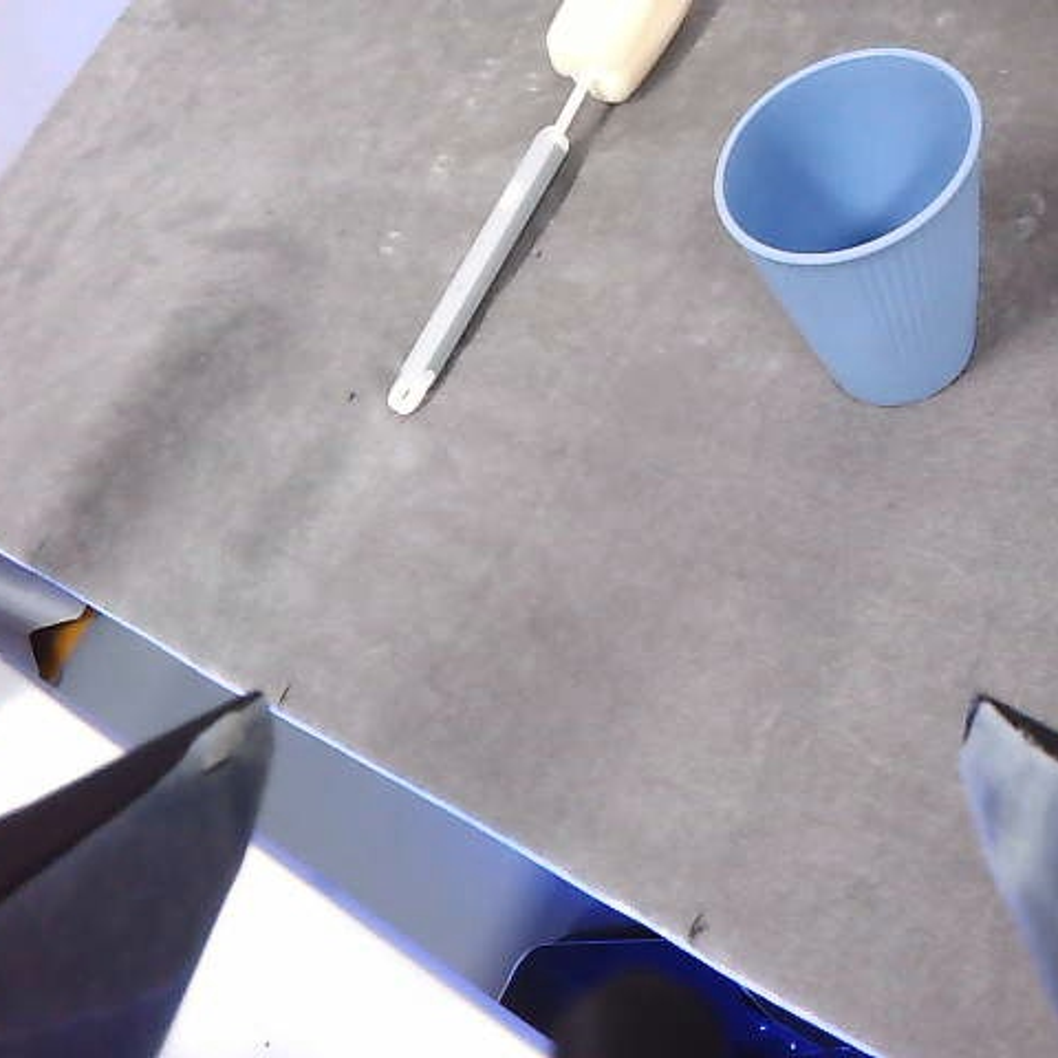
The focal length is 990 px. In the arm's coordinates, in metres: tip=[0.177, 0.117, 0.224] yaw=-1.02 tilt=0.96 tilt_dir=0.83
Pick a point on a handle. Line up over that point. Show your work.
Handle: at (545, 155)
Spot straight below the gripper: (874, 945)
Offset right in the image ~ -0.117 m
Offset up in the image ~ 0.381 m
Image right, in the arm's axes = (cos(yaw), sin(yaw)) = (cos(-1.02), sin(-1.02)) = (0.523, -0.852)
Image up, in the arm's axes = (-sin(yaw), cos(yaw)) = (0.852, 0.523)
Move = offset right * image right + offset up * image up = -0.117 * (0.523, -0.852) + 0.381 * (0.852, 0.523) = (0.263, 0.299) m
New position = tip + move = (0.177, 0.117) + (0.263, 0.299) = (0.440, 0.416) m
Distance to move = sqrt(0.263**2 + 0.299**2) = 0.398 m
Lined up to begin with (within 0.02 m)? 0.398 >= 0.02, so no
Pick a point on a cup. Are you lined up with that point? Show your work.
Cup: at (849, 170)
Spot straight below the gripper: (874, 945)
Offset right in the image ~ 0.034 m, ignoring height (the point only appears left of the landing spot because of the viewpoint)
Offset up in the image ~ 0.248 m
Image right, in the arm's axes = (cos(yaw), sin(yaw)) = (cos(-1.02), sin(-1.02)) = (0.523, -0.852)
Image up, in the arm's axes = (-sin(yaw), cos(yaw)) = (0.852, 0.523)
Move = offset right * image right + offset up * image up = 0.034 * (0.523, -0.852) + 0.248 * (0.852, 0.523) = (0.229, 0.101) m
New position = tip + move = (0.177, 0.117) + (0.229, 0.101) = (0.406, 0.218) m
Distance to move = sqrt(0.229**2 + 0.101**2) = 0.250 m
Lined up (within 0.02 m)? 0.250 >= 0.02, so no
